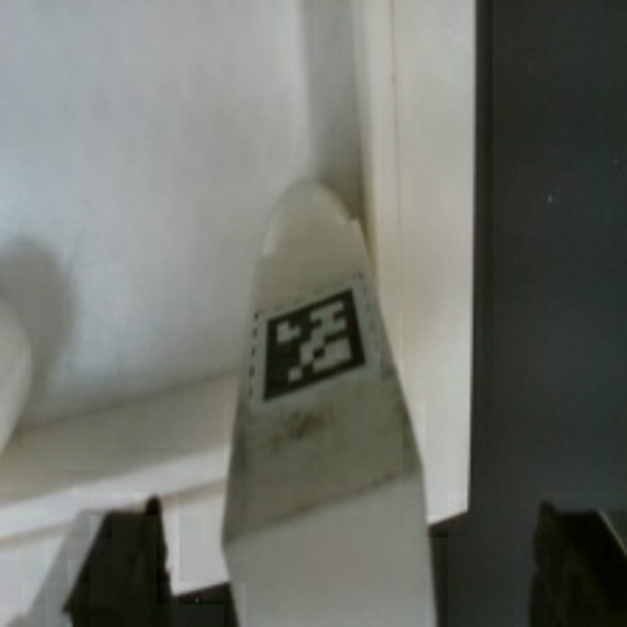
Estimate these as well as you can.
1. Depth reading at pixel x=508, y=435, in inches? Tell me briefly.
Pixel x=508, y=435 sits about 7.0in away.
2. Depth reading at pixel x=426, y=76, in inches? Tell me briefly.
Pixel x=426, y=76 sits about 4.5in away.
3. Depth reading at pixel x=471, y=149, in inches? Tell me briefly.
Pixel x=471, y=149 sits about 4.7in away.
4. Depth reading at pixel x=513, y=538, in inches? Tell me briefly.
Pixel x=513, y=538 sits about 7.5in away.
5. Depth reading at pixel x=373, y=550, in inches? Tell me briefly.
Pixel x=373, y=550 sits about 2.7in away.
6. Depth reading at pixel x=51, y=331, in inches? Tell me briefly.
Pixel x=51, y=331 sits about 5.9in away.
